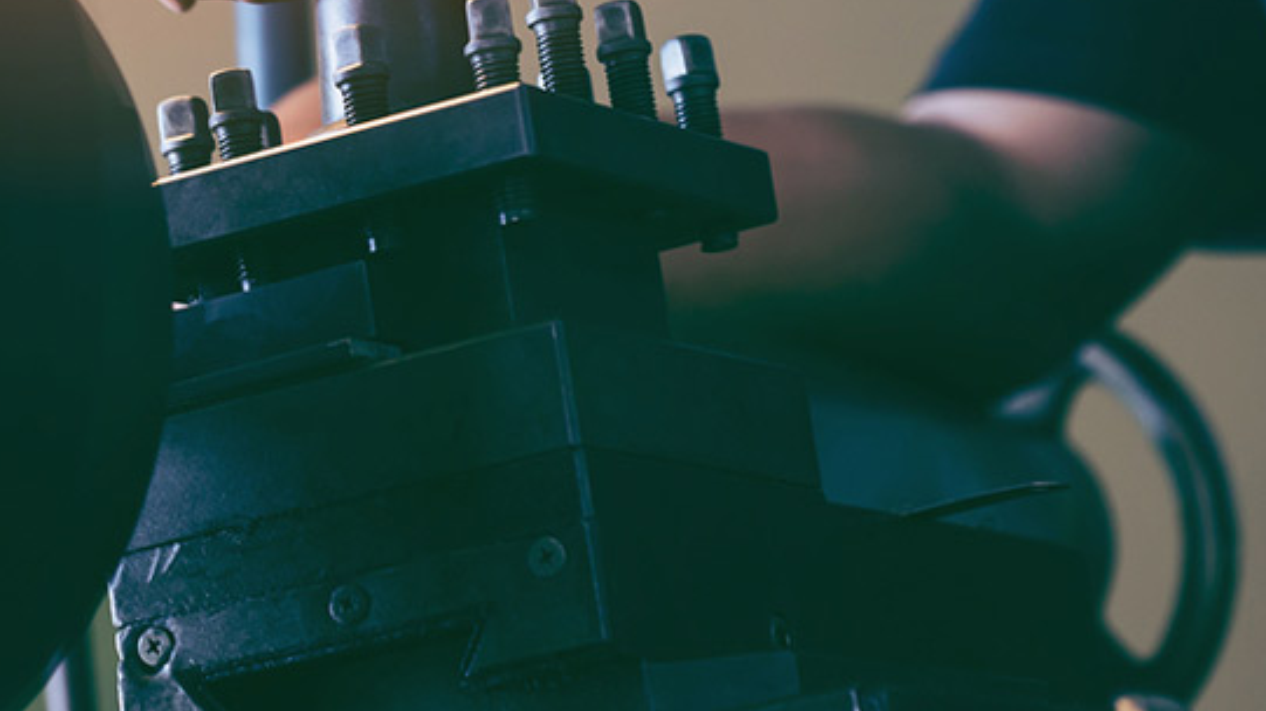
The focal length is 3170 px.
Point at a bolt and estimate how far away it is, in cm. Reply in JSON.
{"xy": [696, 104], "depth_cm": 79.5}
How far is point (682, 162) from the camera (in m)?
0.77
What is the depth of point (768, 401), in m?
0.77
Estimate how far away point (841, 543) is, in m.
0.77
